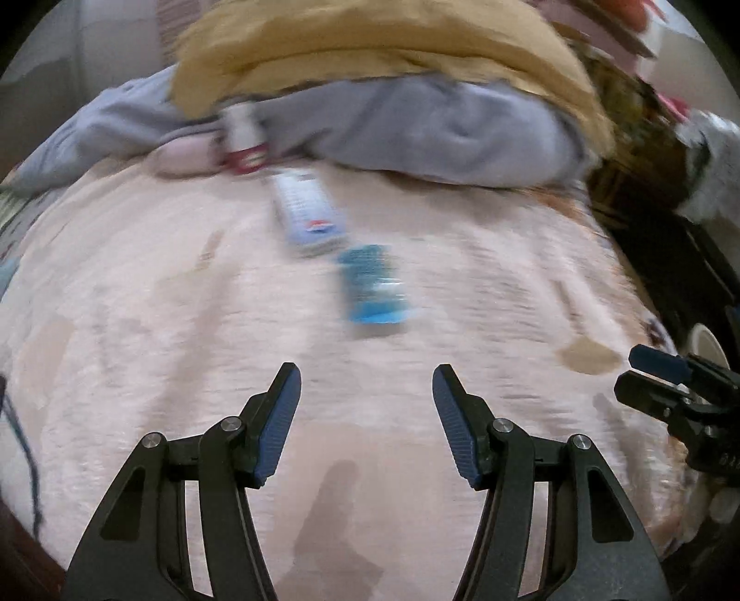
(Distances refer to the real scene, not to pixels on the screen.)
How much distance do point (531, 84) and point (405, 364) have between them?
33.9cm

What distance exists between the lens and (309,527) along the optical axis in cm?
12.0

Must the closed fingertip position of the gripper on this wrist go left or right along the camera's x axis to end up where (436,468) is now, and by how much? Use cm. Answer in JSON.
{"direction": "right", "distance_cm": 4.3}

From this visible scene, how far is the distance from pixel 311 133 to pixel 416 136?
0.450ft

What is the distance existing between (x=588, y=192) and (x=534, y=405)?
106.5 centimetres

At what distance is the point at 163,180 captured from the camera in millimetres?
341

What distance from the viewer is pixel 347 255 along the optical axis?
9.30 inches

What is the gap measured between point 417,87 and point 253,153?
22.5 centimetres

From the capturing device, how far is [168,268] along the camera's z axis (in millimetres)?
237

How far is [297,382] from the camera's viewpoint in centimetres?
11.3

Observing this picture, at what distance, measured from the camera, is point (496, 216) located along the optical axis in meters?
0.29

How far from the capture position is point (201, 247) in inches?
10.16

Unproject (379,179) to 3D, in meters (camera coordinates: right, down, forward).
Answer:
(0.016, -0.150, 0.323)

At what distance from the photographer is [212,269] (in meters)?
0.24

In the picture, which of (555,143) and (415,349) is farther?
(555,143)

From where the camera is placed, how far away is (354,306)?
0.704 feet

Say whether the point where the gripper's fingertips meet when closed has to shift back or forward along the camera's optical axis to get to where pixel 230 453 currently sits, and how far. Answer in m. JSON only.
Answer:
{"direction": "back", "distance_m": 0.066}

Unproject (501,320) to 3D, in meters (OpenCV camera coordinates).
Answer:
(0.110, 0.014, 0.215)

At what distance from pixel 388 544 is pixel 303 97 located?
414 mm

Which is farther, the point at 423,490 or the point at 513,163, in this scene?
the point at 513,163

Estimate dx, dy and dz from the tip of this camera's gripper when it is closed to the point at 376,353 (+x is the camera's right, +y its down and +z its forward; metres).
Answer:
(0.008, 0.002, 0.070)

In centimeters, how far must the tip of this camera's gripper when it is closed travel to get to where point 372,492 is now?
7.5

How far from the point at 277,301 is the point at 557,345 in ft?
0.77

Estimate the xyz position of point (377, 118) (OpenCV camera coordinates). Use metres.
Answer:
(0.013, -0.208, 0.275)

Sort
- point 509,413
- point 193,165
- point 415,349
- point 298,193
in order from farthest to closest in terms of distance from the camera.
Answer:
point 193,165 → point 298,193 → point 415,349 → point 509,413

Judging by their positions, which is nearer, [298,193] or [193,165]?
[298,193]

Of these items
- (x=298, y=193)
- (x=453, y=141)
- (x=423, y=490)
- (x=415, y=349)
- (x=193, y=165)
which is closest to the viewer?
(x=423, y=490)
